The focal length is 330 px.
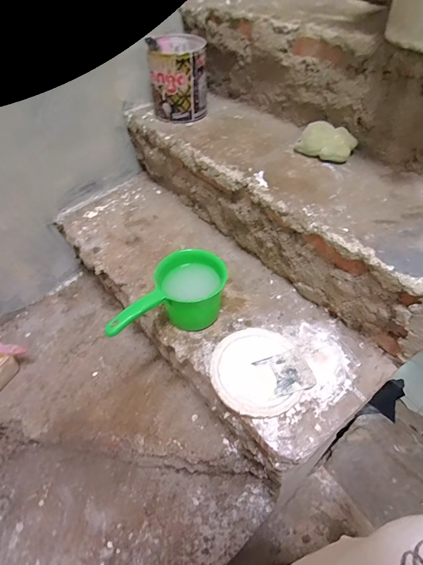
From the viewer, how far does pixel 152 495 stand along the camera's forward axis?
33.00 inches

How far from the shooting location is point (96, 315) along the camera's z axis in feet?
3.191

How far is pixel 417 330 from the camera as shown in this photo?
0.537m

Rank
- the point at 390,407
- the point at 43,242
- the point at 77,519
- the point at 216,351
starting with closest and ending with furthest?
the point at 216,351, the point at 77,519, the point at 43,242, the point at 390,407

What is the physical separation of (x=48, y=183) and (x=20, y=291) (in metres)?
0.324

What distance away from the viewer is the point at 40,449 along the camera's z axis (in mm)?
877

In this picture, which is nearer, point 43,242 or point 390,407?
point 43,242

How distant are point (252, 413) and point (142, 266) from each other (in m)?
0.424

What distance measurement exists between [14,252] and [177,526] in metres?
0.810

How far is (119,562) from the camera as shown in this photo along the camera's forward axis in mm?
763

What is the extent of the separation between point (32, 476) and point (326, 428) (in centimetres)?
77.5

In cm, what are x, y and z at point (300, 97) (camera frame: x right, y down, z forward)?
(19.5, -40.7, 73.3)

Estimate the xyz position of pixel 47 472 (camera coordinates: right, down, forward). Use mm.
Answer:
(-433, 500, 877)

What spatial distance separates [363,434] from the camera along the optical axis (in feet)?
4.107

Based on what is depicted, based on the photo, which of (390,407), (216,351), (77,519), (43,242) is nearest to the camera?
(216,351)

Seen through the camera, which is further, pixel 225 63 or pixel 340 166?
pixel 225 63

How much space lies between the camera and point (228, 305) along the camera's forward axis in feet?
2.381

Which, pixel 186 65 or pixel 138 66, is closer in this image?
pixel 186 65

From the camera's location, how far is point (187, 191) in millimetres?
874

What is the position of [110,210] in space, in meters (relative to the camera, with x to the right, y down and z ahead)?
(-0.283, -0.200, 0.930)

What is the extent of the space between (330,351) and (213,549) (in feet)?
1.806

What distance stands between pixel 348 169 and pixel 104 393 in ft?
2.497

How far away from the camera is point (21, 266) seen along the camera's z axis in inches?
36.63
